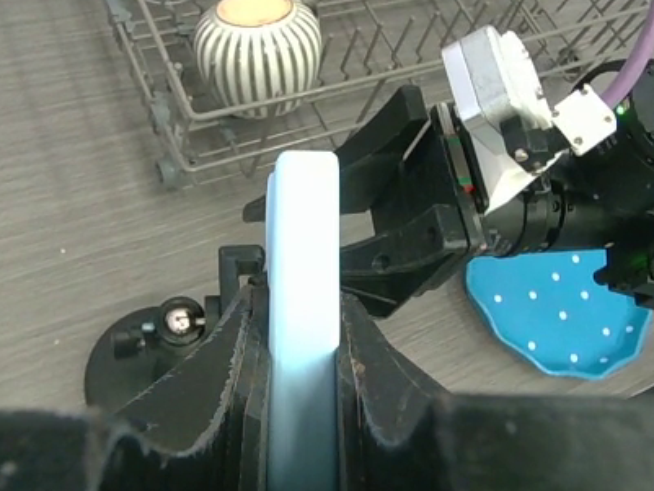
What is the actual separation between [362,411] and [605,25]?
2.588 feet

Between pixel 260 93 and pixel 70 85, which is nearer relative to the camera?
pixel 260 93

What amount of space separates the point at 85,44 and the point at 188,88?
10.5cm

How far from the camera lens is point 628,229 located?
0.34m

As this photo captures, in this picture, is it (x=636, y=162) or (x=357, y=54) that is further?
(x=357, y=54)

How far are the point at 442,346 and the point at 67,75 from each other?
40.9cm

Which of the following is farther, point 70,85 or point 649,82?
point 70,85

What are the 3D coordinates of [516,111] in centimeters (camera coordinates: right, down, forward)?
(7.2, -5.1, 24.3)

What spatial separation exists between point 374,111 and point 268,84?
0.611 feet

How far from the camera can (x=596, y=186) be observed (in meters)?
0.31

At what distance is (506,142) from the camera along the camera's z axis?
0.25m

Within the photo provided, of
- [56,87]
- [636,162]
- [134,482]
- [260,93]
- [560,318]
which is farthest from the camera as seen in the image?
[560,318]

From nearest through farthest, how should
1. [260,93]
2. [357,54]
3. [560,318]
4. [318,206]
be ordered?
[318,206], [260,93], [560,318], [357,54]

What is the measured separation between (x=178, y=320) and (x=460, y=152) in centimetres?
16.4

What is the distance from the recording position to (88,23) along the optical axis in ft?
1.92

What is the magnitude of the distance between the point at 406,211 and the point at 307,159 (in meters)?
0.22

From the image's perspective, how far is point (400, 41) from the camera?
0.66 m

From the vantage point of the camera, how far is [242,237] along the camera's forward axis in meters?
0.55

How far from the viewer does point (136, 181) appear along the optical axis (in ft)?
1.77

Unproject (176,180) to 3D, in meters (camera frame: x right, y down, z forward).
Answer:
(-0.126, -0.055, 0.534)

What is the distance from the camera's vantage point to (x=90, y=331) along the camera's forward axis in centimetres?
48.6

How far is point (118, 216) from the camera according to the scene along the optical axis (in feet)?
1.72

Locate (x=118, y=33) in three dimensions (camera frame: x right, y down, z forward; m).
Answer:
(-0.179, -0.182, 0.538)
